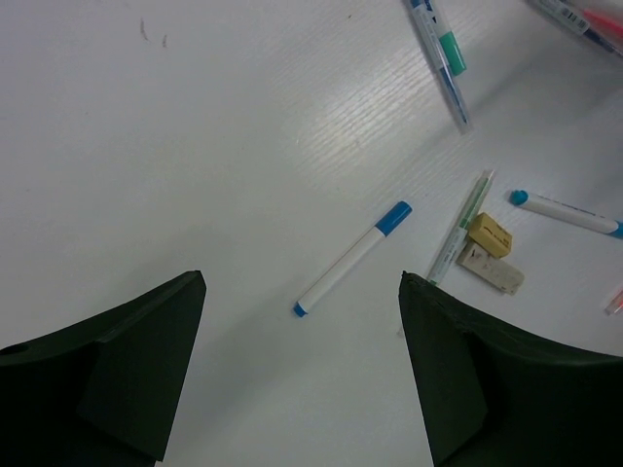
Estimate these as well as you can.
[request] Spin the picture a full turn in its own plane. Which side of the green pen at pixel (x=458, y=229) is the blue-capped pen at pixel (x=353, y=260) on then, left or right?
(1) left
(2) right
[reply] 1
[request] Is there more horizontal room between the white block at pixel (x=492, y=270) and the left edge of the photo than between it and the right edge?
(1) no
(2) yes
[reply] 2
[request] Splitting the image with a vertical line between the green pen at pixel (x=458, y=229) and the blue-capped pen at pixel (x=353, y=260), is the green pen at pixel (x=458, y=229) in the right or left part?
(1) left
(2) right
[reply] 2
